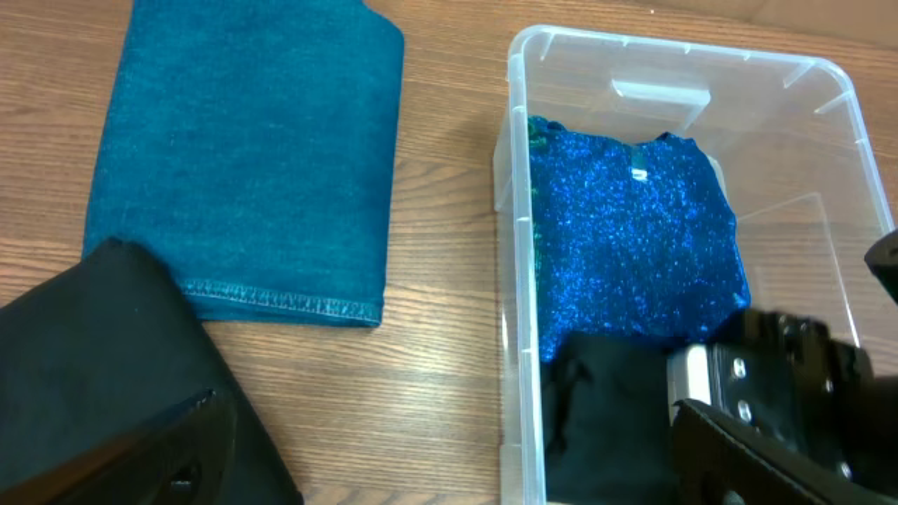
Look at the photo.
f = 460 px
Prompt: Suppose you stand behind the camera facing the same way. Which shoulder, right or left, is the sparkly blue cloth at (639, 240) closer to?
Response: right

Prompt: Would the folded teal towel at (246, 155) be on the right or left hand side of a person looking over the camera's shoulder?
Response: left

